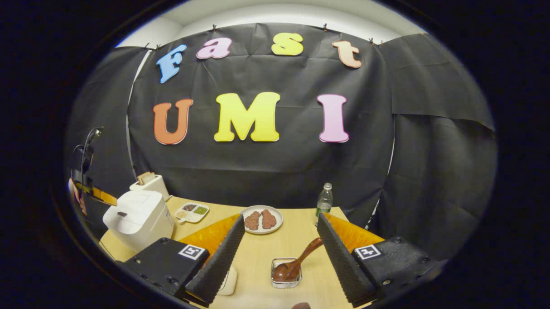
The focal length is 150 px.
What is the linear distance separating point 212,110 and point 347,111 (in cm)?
79.0

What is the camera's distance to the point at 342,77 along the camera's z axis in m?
0.738

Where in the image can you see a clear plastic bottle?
[324,203]

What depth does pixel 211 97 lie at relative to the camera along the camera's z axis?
2.432 feet

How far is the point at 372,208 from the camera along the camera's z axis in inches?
33.08

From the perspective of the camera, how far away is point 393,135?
0.750 metres

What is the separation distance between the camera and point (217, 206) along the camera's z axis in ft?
2.281

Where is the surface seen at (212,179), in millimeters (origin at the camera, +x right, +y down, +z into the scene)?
(-378, 169, 804)

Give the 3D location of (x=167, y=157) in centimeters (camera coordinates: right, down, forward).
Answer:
(-69.3, 1.1, 74.5)

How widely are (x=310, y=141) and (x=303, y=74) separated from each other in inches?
18.71

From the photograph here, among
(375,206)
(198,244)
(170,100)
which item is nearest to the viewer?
(198,244)

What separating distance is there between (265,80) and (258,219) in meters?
0.851

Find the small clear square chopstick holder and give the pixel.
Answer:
[286,284]

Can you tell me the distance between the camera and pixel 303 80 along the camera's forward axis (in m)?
0.754

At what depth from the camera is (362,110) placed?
752 mm

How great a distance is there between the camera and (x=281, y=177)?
810mm

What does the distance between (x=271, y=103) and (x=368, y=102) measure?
62.4 centimetres

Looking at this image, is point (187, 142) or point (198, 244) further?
point (187, 142)

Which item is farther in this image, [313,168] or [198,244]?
[313,168]

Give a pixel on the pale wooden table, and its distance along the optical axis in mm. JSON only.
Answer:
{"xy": [302, 238], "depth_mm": 481}
